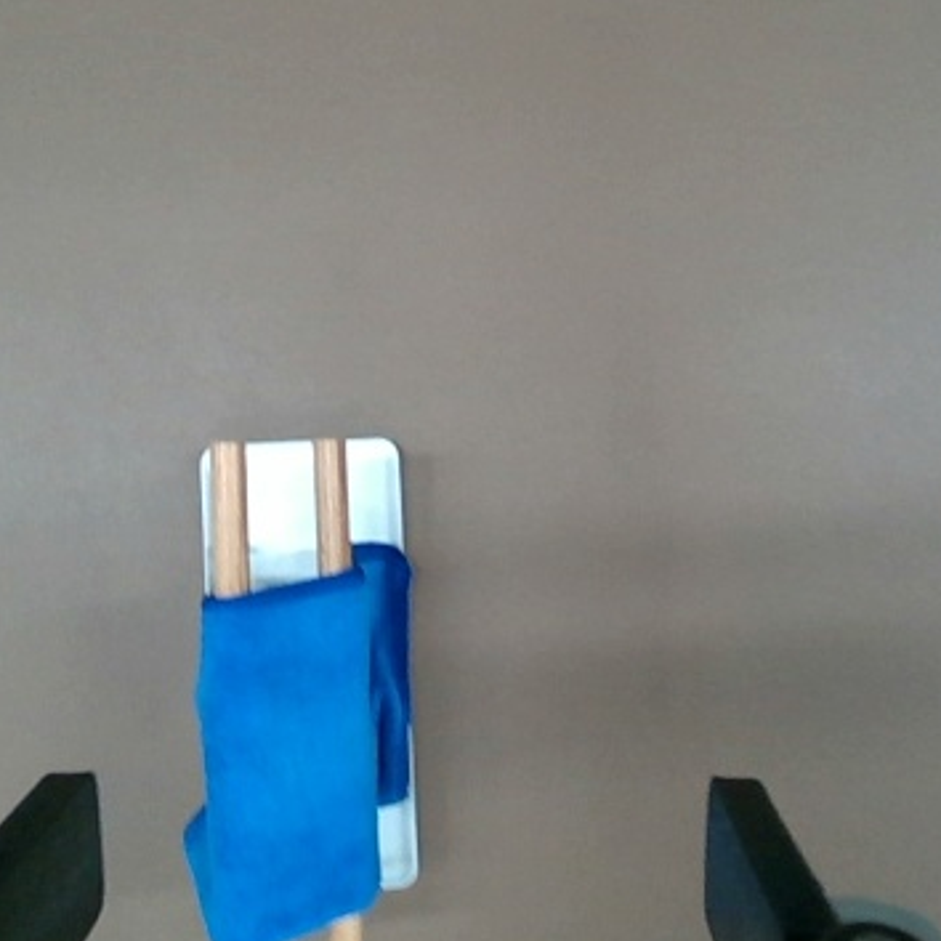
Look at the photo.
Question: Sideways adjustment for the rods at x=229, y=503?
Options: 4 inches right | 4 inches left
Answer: 4 inches left

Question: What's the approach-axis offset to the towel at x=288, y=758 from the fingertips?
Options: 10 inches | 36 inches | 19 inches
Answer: 10 inches

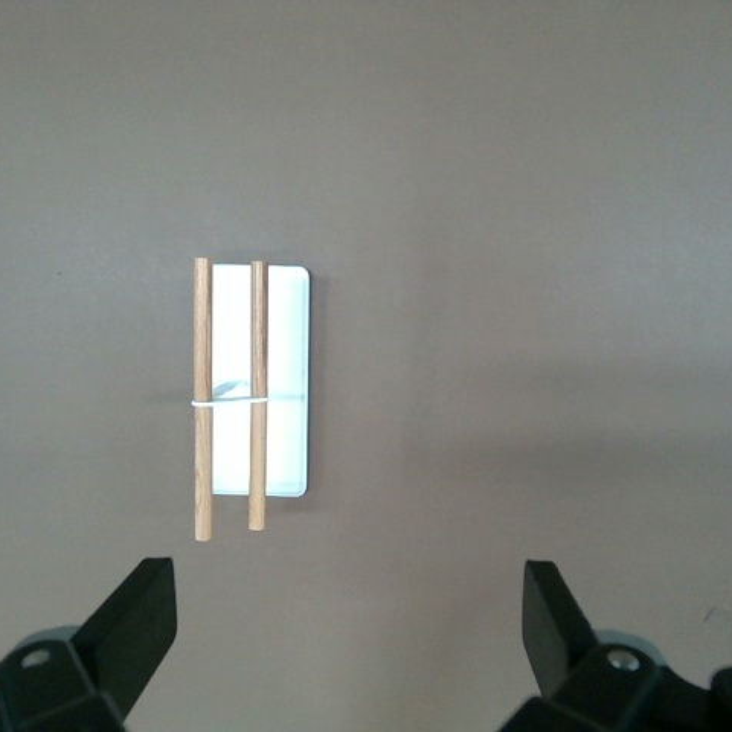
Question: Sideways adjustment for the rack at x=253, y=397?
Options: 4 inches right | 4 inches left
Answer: 4 inches left

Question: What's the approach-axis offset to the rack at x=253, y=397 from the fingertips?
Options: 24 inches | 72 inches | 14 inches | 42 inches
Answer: 14 inches

